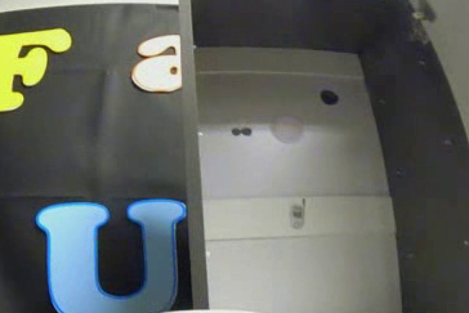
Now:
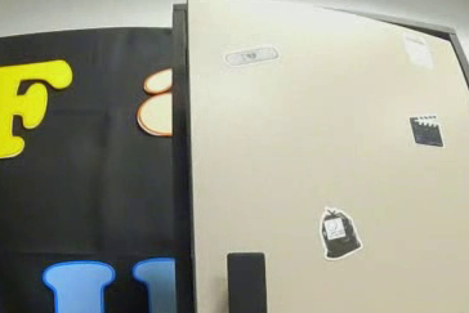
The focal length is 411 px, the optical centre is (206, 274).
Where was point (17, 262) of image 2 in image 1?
[10, 207]
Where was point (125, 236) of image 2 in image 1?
[120, 180]
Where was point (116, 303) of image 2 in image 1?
[110, 243]
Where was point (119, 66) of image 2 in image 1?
[115, 33]
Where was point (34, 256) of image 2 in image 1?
[28, 200]
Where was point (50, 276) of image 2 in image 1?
[44, 218]
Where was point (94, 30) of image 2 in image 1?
[92, 5]
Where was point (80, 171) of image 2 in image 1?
[77, 122]
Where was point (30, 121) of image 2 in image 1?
[29, 79]
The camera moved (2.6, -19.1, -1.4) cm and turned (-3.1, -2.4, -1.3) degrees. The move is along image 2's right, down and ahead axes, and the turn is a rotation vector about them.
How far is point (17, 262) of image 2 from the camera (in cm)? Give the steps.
In image 1: (10, 207)
Lens distortion: too large to triangulate
Depth by eye ≈ 84.1 cm
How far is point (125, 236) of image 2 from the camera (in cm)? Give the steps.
In image 1: (120, 180)
Lens distortion: too large to triangulate
Depth by eye ≈ 87.2 cm
